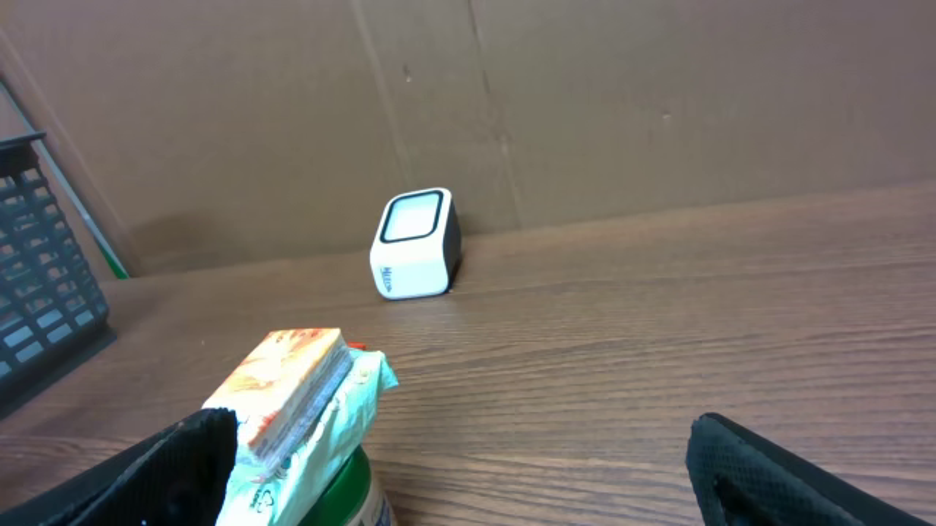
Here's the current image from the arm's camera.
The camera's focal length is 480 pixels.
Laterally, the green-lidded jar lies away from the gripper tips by 55 mm to the left.
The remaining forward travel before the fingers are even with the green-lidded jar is 89 mm.
